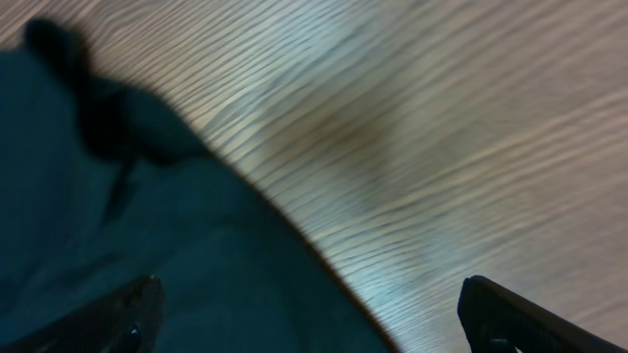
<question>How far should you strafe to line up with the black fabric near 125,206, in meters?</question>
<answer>0.151m to the left</answer>
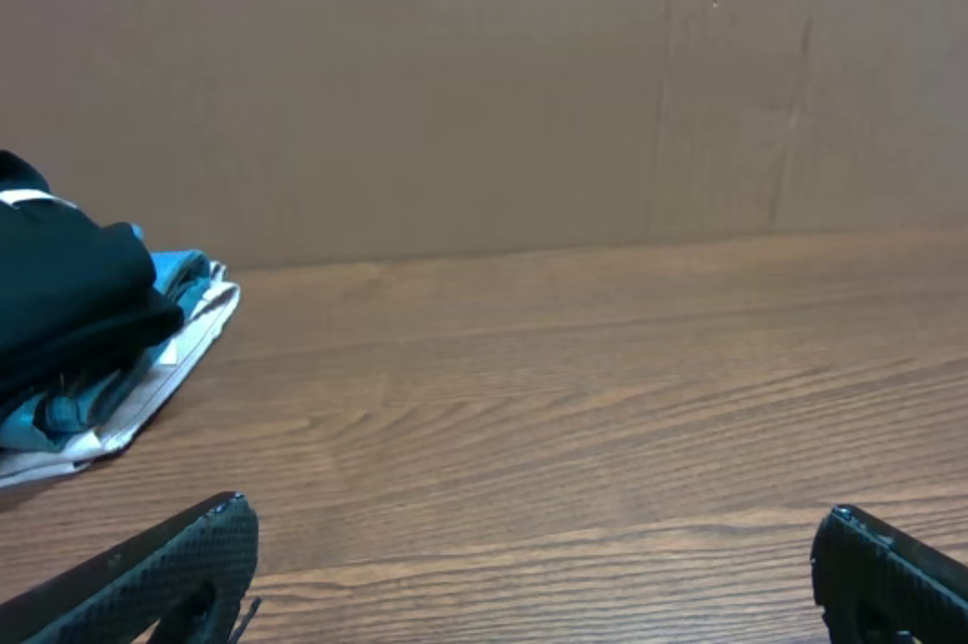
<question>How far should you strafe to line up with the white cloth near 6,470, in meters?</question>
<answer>0.301m to the left</answer>
